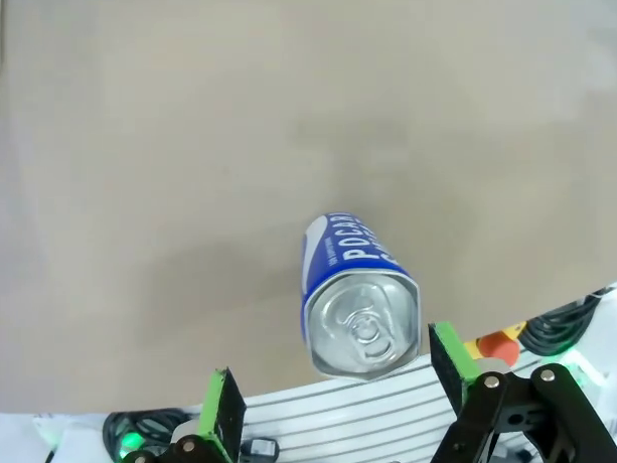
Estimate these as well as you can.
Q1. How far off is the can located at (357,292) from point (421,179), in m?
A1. ~0.140 m.

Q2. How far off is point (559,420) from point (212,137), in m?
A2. ~0.236 m.

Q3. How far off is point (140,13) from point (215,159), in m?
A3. ~0.125 m.

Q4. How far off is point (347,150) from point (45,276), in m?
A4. ~0.257 m.

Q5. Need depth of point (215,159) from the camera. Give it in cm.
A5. ~23.7 cm.

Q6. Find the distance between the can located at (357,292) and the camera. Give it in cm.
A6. ~14.5 cm.

